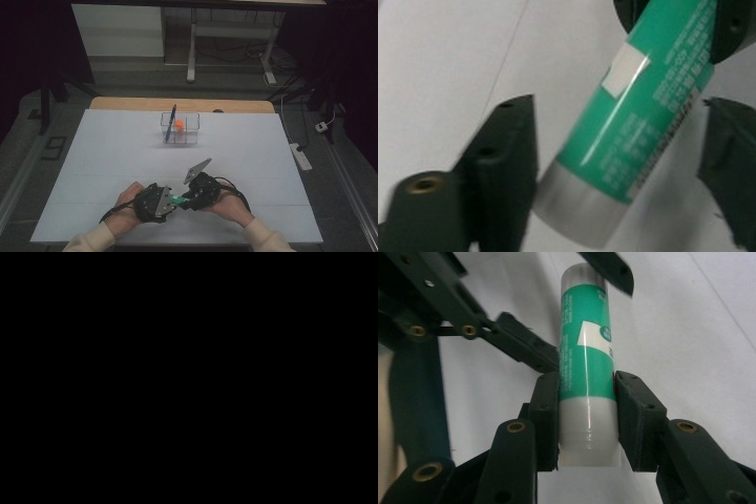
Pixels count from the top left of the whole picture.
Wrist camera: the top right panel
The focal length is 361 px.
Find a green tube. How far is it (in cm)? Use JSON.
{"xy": [643, 110], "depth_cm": 8.9}
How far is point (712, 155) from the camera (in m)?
0.093
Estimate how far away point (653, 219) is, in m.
0.130
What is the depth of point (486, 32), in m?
0.189
